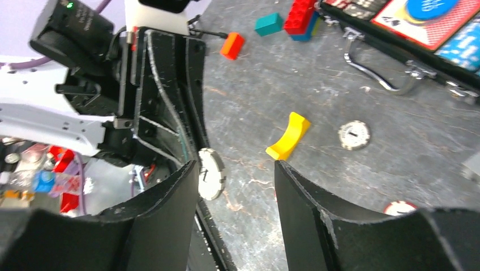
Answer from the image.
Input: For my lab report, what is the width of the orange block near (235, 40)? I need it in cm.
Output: roughly 3.9 centimetres
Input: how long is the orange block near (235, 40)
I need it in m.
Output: roughly 0.057 metres
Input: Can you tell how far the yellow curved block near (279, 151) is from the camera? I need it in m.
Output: roughly 0.378 metres
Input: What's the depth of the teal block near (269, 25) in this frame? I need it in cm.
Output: roughly 46.5 centimetres
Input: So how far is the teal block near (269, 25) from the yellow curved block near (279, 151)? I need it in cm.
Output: roughly 25.0 centimetres
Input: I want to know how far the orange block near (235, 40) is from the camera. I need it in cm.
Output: roughly 51.8 centimetres
